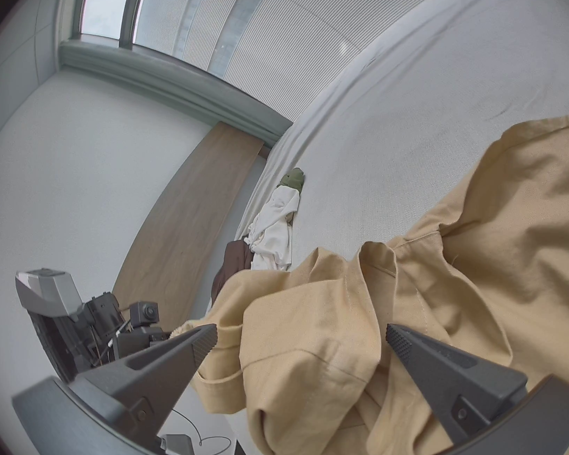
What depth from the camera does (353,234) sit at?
0.214 m

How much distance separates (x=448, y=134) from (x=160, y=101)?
176.9 cm

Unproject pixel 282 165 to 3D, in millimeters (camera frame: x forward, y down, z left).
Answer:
(755, -262, 12)

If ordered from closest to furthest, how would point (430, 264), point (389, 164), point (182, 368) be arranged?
point (182, 368) → point (430, 264) → point (389, 164)

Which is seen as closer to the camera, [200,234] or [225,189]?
[200,234]

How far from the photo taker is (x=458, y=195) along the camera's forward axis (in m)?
0.078

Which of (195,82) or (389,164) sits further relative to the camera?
(195,82)

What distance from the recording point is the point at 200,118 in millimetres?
1241

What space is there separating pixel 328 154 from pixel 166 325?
0.938 metres

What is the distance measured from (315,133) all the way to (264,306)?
53.8 centimetres

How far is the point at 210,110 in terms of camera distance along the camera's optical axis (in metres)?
1.154

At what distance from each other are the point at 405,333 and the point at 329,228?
0.206 metres

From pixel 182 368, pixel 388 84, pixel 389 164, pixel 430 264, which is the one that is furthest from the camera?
pixel 388 84

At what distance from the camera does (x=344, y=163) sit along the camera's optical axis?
30.6 cm

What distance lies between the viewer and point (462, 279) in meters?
0.064

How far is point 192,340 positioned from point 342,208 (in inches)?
9.46

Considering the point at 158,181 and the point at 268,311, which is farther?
the point at 158,181

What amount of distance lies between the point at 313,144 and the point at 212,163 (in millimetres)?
828

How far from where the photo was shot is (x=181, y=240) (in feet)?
2.844

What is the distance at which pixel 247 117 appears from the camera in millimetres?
1162

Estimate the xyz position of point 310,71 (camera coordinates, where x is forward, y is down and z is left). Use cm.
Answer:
(92.4, -97.6, -14.0)

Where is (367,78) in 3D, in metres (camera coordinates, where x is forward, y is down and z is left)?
(0.379, -0.409, -0.214)

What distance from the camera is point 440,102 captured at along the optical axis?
151 millimetres
